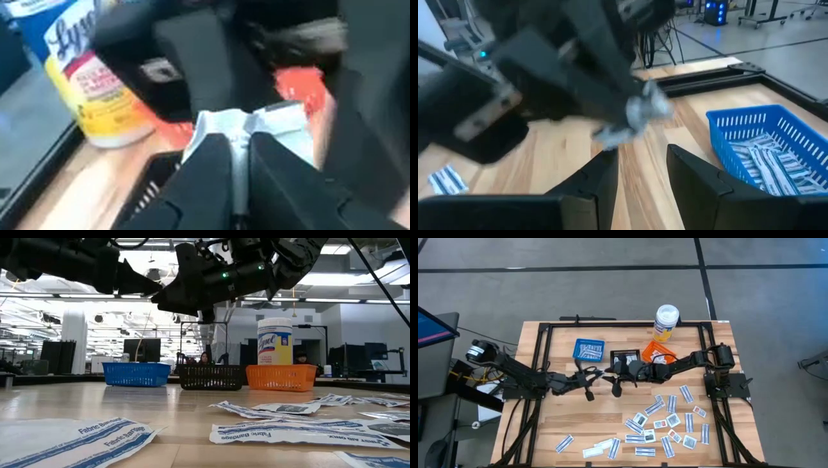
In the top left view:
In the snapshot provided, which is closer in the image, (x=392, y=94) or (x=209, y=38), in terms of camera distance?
(x=392, y=94)

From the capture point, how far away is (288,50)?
0.169 metres

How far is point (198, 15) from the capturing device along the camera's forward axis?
0.537 ft

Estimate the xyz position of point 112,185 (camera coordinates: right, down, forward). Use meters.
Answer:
(-0.089, 0.067, 0.476)

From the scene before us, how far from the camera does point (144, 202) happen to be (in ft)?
1.197

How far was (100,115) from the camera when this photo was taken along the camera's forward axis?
50.2 cm

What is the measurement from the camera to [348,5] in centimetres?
12.6

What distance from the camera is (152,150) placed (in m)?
0.498

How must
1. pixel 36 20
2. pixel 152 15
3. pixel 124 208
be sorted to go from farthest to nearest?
pixel 36 20 > pixel 124 208 > pixel 152 15

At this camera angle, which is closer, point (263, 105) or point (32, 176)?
point (263, 105)

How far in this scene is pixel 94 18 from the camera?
0.458 metres

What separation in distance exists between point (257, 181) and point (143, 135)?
43.4cm

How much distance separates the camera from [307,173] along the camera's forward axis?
85 millimetres

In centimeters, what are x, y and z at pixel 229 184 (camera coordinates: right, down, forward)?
(0.4, 1.1, 8.4)

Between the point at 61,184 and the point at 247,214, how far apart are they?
1.469 ft

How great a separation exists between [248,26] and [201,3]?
0.019 m

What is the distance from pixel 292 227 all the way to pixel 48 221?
0.437 m

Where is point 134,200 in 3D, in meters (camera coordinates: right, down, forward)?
(-0.051, 0.061, 0.358)

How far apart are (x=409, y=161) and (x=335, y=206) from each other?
0.069m

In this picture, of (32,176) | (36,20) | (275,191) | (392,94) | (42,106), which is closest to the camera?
(275,191)

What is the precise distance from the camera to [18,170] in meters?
2.495

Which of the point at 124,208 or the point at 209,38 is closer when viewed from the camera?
the point at 209,38

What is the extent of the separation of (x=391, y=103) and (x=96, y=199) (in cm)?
38.9
